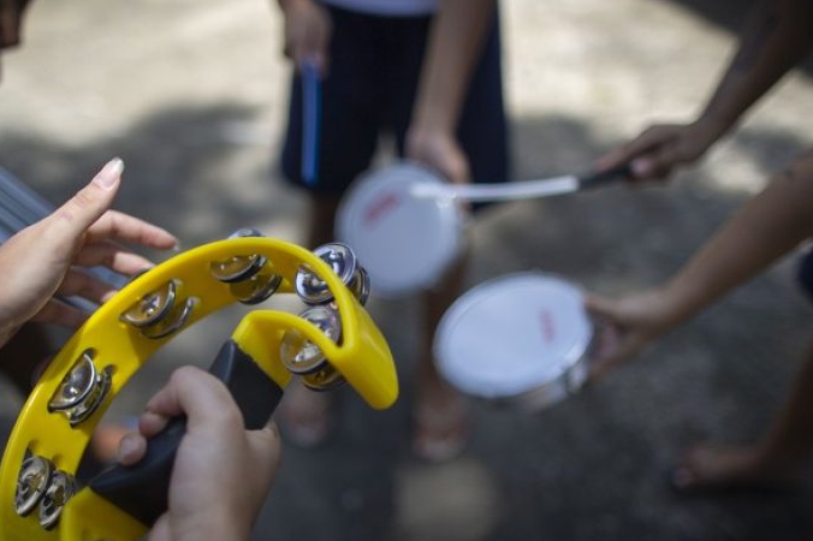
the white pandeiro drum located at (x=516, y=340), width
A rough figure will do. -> 133 millimeters wide.
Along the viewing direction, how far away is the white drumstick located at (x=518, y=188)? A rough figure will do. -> 896 millimeters, roughly.
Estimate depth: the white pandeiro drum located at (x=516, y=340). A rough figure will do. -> Depth: 848 millimeters.
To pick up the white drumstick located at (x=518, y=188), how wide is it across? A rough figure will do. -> My estimate is 13 millimeters.
